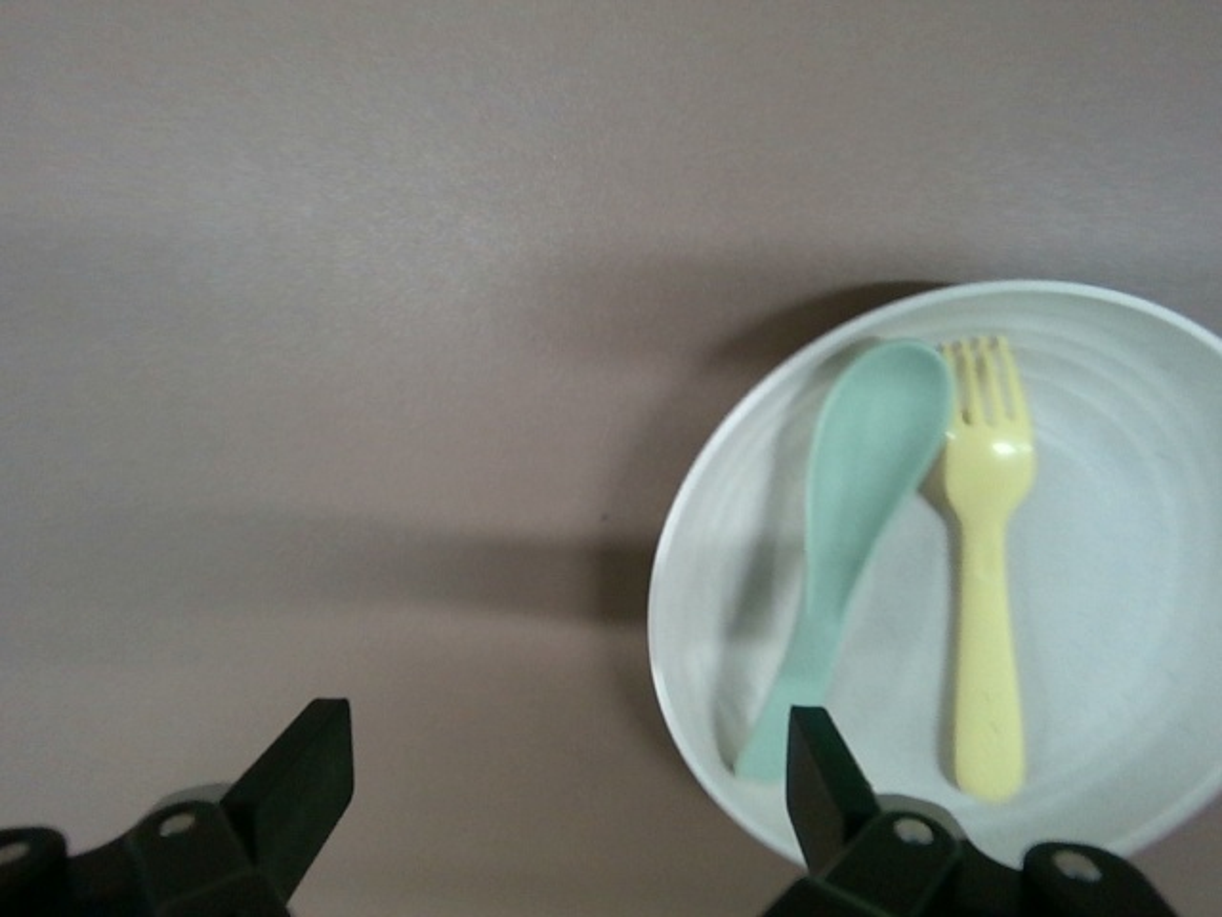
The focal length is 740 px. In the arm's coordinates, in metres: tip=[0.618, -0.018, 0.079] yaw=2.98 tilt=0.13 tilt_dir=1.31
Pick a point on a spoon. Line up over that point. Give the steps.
Spoon: at (881, 430)
Going straight down, the gripper lands at: (589, 594)
Gap right in the picture ≈ 0.088 m
Gap up in the picture ≈ 0.058 m
Picture right, in the arm's axes = (cos(yaw), sin(yaw)) = (cos(2.98), sin(2.98)) = (-0.987, 0.161)
Picture up, in the arm's axes = (-sin(yaw), cos(yaw)) = (-0.161, -0.987)
Move = gap right × picture right + gap up × picture up = 0.088 × (-0.987, 0.161) + 0.058 × (-0.161, -0.987) = (-0.096, -0.043) m
New position = tip + move = (0.618, -0.018) + (-0.096, -0.043) = (0.522, -0.061) m
Length of the move = √((-0.096)² + (-0.043)²) = 0.105 m
Lined up before the move (within 0.02 m)? 0.105 ≥ 0.02, so no
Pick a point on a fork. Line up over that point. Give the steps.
Fork: at (990, 449)
Going straight down, the gripper lands at: (589, 594)
Gap right in the picture ≈ 0.121 m
Gap up in the picture ≈ 0.051 m
Picture right, in the arm's axes = (cos(yaw), sin(yaw)) = (cos(2.98), sin(2.98)) = (-0.987, 0.161)
Picture up, in the arm's axes = (-sin(yaw), cos(yaw)) = (-0.161, -0.987)
Move = gap right × picture right + gap up × picture up = 0.121 × (-0.987, 0.161) + 0.051 × (-0.161, -0.987) = (-0.128, -0.031) m
New position = tip + move = (0.618, -0.018) + (-0.128, -0.031) = (0.490, -0.049) m
Length of the move = √((-0.128)² + (-0.031)²) = 0.132 m
Lined up before the move (within 0.02 m)? 0.132 ≥ 0.02, so no
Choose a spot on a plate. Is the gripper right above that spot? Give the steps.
Plate: at (1117, 526)
Going straight down, the gripper lands at: (589, 594)
Gap right in the picture ≈ 0.174 m
Gap up in the picture ≈ 0.022 m
Picture right, in the arm's axes = (cos(yaw), sin(yaw)) = (cos(2.98), sin(2.98)) = (-0.987, 0.161)
Picture up, in the arm's axes = (-sin(yaw), cos(yaw)) = (-0.161, -0.987)
Move = gap right × picture right + gap up × picture up = 0.174 × (-0.987, 0.161) + 0.022 × (-0.161, -0.987) = (-0.175, 0.006) m
New position = tip + move = (0.618, -0.018) + (-0.175, 0.006) = (0.443, -0.012) m
Length of the move = √((-0.175)² + 0.006²) = 0.175 m
Lined up (within 0.02 m)? 0.175 ≥ 0.02, so no
